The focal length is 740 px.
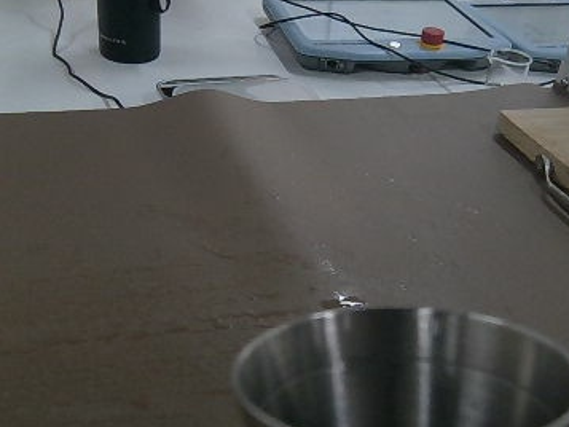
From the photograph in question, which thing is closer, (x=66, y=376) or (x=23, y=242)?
(x=66, y=376)

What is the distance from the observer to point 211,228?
0.419 metres

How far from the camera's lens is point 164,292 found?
0.369 meters

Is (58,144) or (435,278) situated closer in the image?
(435,278)

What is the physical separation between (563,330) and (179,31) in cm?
73.3

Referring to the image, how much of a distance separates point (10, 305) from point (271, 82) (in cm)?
48.1

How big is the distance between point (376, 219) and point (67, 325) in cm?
18.8

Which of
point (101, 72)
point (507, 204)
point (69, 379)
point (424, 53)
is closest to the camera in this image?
point (69, 379)

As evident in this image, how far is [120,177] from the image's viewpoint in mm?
455

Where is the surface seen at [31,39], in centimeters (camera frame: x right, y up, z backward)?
(-30.2, 20.9, -90.3)

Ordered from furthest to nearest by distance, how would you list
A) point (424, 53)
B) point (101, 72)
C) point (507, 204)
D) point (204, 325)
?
point (424, 53)
point (101, 72)
point (507, 204)
point (204, 325)

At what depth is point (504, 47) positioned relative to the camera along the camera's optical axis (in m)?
0.954

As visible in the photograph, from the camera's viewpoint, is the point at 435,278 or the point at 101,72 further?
the point at 101,72

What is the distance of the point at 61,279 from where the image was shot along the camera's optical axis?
1.217ft

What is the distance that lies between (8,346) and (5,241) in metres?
0.081

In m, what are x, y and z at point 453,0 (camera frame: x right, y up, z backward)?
(0.254, 0.320, -1.097)

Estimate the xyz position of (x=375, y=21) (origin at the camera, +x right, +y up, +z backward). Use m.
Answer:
(0.122, 0.259, -0.990)

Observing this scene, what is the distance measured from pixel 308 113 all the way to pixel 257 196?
12.8 cm

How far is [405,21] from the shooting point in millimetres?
1002

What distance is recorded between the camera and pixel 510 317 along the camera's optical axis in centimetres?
37.4

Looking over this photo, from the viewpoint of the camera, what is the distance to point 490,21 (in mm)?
1052

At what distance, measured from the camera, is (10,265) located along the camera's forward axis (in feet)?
1.238

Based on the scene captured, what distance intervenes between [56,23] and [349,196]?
63.9 cm
